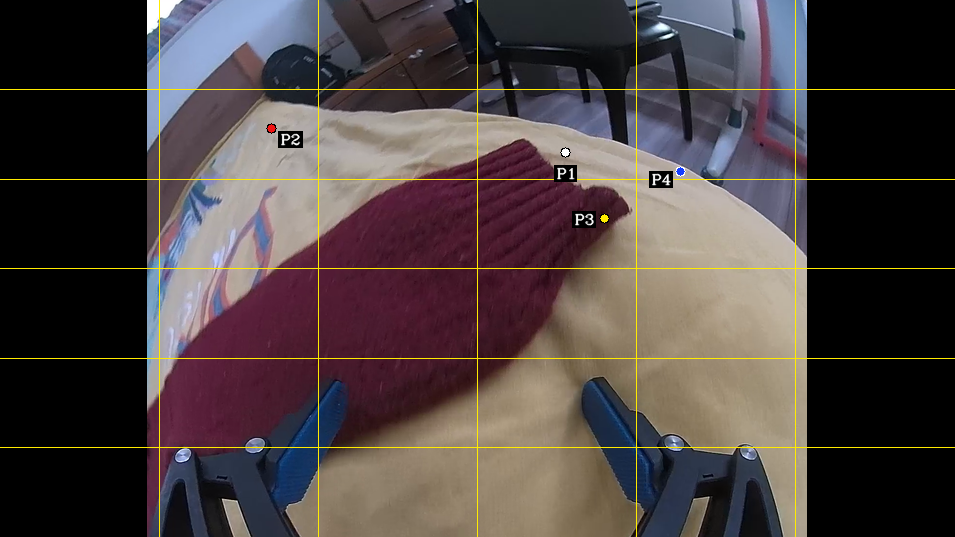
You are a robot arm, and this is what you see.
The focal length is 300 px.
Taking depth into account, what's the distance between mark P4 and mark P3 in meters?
~0.087 metres
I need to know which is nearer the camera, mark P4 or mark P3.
mark P3
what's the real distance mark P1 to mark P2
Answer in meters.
~1.131 metres
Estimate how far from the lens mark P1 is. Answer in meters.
~0.180 metres
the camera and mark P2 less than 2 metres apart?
yes
